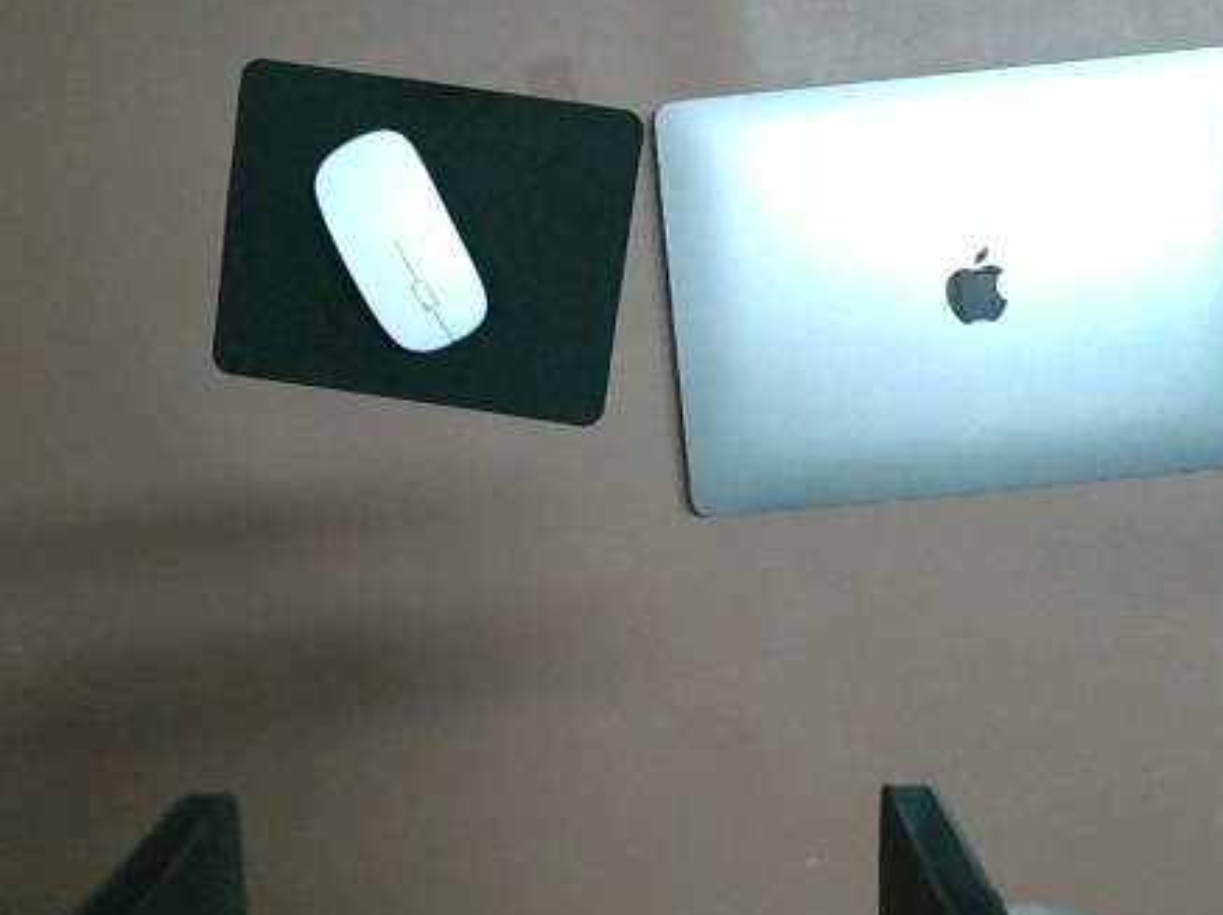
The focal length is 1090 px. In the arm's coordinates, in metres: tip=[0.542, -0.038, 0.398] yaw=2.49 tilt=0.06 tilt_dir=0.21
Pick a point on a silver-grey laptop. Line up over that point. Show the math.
Silver-grey laptop: at (978, 281)
Going straight down, the gripper lands at: (645, 421)
Error right in the picture ≈ 0.170 m
Error up in the picture ≈ 0.069 m
Picture right, in the arm's axes = (cos(yaw), sin(yaw)) = (cos(2.49), sin(2.49)) = (-0.795, 0.606)
Picture up, in the arm's axes = (-sin(yaw), cos(yaw)) = (-0.606, -0.795)
Move = error right × picture right + error up × picture up = 0.170 × (-0.795, 0.606) + 0.069 × (-0.606, -0.795) = (-0.177, 0.048) m
New position = tip + move = (0.542, -0.038) + (-0.177, 0.048) = (0.365, 0.010) m
Distance to move = √((-0.177)² + 0.048²) = 0.183 m
Lined up before moving (within 0.02 m)? 0.183 ≥ 0.02, so no
